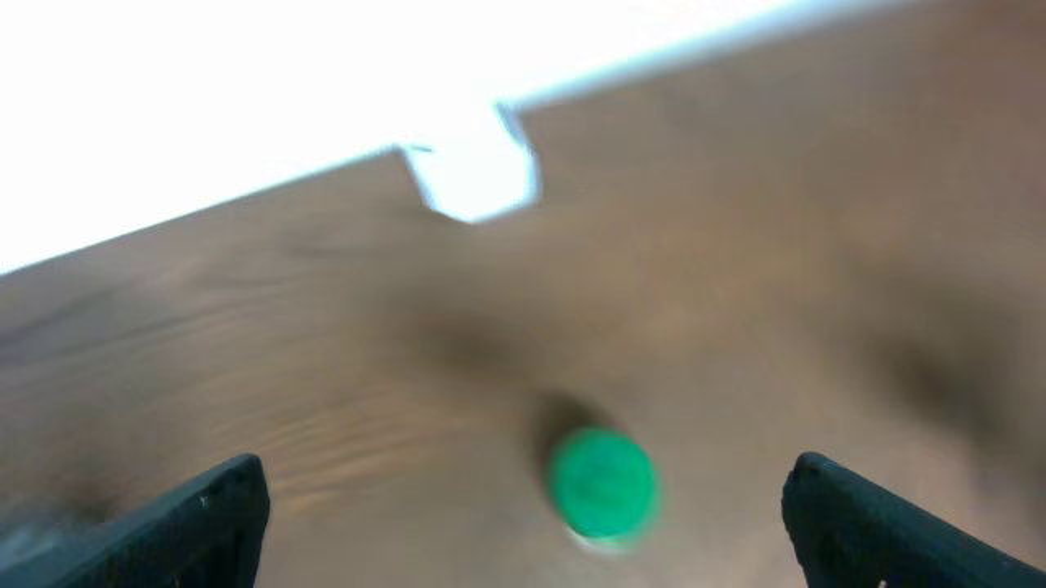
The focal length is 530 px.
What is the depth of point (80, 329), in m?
0.498
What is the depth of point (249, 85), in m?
0.483
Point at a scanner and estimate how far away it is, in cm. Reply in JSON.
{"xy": [471, 172], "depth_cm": 50.0}
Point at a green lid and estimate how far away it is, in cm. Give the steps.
Location: (603, 484)
Edges: (604, 428), (604, 538)
Span in pixels = 538 − 428 = 110 px
Real span ≈ 7.6 cm
Depth = focal length × real span / span in pixels = 530 × 7.6 / 110 = 36.6 cm
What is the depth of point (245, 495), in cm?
8.9
